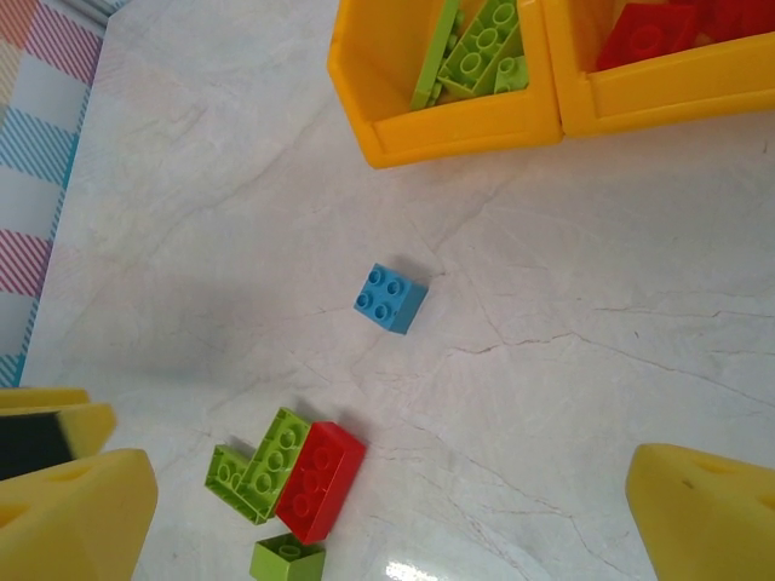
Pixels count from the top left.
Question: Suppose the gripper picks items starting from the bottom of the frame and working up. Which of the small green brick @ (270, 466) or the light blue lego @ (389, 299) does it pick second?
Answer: the light blue lego

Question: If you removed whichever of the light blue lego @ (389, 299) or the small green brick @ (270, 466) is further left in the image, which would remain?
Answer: the light blue lego

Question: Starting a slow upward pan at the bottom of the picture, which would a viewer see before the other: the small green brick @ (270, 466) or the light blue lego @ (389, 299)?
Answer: the small green brick

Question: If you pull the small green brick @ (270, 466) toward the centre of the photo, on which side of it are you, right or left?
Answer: right

